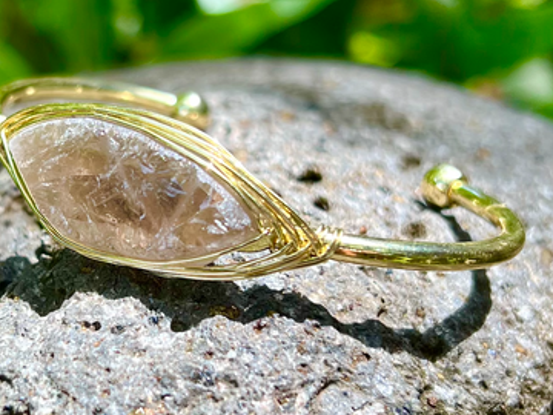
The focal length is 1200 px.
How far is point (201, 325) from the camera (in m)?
0.133
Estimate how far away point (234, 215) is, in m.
0.138
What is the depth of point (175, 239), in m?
0.136
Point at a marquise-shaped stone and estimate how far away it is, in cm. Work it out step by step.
Location: (126, 191)
Endpoints: (9, 145), (249, 240)
Apparent size = √((249 - 9)² + (240 - 145)²) = 258 px
Actual size ≈ 3.0 cm
Depth = focal length · actual size / apparent size = 1200 · 3.0 / 258 = 14.0 cm
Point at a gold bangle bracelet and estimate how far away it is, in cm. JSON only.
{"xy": [188, 188], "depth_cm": 13.9}
